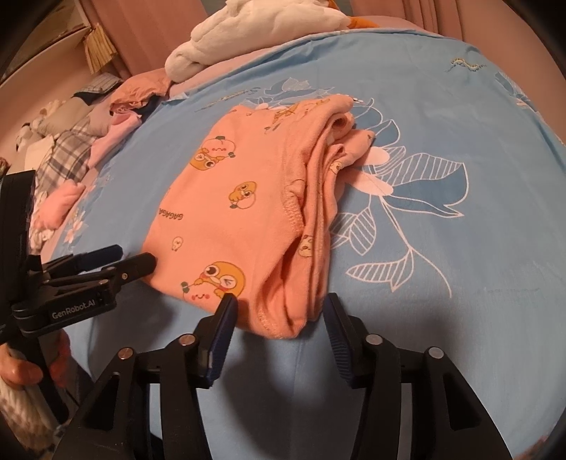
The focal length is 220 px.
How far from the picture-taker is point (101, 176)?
0.480 metres

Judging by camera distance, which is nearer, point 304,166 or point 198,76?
point 304,166

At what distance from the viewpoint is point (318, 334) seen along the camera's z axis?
0.363ft

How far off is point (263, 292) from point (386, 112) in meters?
0.254

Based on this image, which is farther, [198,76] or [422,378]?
[198,76]

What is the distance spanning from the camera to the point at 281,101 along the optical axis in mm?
308

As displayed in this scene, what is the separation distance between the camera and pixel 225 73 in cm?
45.0

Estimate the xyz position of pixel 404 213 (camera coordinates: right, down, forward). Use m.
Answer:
(0.085, -0.021, 0.134)

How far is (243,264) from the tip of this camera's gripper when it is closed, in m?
0.034

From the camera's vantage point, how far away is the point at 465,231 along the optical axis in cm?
11.2

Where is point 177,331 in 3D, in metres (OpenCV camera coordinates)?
(-0.074, 0.062, 0.132)

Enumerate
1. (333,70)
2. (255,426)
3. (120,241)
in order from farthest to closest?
(333,70)
(120,241)
(255,426)

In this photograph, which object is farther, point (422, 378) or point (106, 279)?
point (106, 279)

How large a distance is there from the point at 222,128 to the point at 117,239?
0.199 m

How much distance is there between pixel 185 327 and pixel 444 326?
0.161 metres

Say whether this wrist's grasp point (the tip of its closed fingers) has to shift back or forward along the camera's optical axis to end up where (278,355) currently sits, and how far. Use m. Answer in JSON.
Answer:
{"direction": "back", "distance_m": 0.020}

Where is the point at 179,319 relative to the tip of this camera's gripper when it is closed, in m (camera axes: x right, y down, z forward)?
(-0.074, 0.018, 0.008)

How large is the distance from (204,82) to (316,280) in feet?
2.164

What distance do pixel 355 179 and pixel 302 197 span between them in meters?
0.071

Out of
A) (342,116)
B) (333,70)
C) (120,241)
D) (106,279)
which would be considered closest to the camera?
(106,279)

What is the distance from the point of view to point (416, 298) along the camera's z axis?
4.07 inches

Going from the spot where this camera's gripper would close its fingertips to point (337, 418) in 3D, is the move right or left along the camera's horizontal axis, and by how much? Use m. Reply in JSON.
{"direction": "right", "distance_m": 0.027}

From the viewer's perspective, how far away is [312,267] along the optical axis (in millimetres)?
111

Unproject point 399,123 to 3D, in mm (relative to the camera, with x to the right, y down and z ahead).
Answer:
(132, -134, 192)

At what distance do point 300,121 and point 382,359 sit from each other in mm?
155

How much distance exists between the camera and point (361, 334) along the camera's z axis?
0.259 ft

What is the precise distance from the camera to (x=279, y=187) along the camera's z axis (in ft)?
0.420
